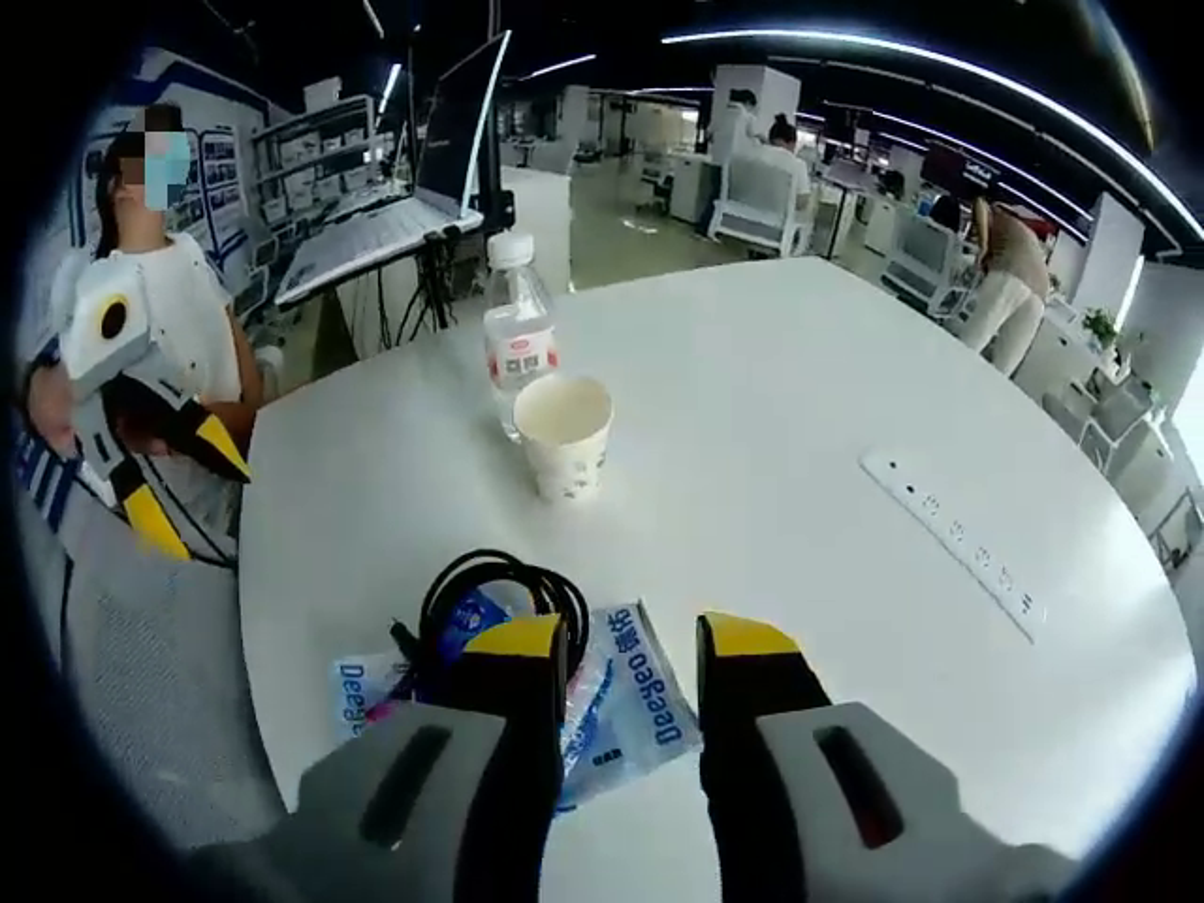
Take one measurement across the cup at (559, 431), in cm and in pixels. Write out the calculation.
Physical size ≈ 9.3 cm
Opposite edges: (548, 501), (569, 377)
Size in pixels = √((569 - 548)² + (501 - 377)²) = 126 px
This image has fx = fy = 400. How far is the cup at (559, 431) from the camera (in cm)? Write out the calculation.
Depth = focal length × physical size / size in pixels = 400 × 9.3 / 126 = 29.5 cm
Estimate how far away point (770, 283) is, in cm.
66.5
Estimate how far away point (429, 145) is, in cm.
46.8
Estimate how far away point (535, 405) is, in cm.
27.5
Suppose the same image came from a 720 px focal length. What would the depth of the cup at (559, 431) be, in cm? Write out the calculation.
Depth = focal length × physical size / size in pixels = 720 × 9.3 / 126 = 53.1 cm
